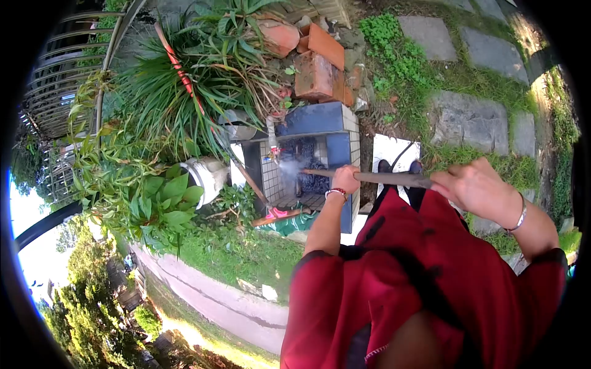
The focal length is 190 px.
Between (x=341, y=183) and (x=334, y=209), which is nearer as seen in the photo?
(x=334, y=209)

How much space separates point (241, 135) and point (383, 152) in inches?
37.55

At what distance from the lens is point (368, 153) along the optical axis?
1.25m

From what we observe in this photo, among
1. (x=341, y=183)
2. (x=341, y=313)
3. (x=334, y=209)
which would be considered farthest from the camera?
(x=341, y=183)

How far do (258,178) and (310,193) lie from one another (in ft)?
1.21

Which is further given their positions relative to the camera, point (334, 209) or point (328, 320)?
point (334, 209)

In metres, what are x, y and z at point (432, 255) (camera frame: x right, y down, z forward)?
(0.185, 0.098, 0.200)

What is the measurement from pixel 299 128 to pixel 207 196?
64.5cm

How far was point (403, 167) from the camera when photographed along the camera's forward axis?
47.69 inches

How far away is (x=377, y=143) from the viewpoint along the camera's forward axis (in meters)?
1.24

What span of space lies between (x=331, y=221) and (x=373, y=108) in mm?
868

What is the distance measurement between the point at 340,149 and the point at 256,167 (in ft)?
1.75

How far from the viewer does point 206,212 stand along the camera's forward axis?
1.12 metres

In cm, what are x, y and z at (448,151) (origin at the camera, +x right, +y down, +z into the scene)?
(112.2, -24.6, 108.4)

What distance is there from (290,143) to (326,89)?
59.9 centimetres

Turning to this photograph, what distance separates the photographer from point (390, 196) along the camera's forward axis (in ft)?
1.95

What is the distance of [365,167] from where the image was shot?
4.159 ft

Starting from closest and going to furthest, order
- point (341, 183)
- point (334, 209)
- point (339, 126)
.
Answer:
point (334, 209), point (341, 183), point (339, 126)

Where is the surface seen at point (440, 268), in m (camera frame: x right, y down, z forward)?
(0.183, 0.108, 0.176)

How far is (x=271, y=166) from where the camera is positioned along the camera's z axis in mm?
1218

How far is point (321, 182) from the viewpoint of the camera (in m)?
1.29

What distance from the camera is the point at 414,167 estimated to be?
47.25 inches
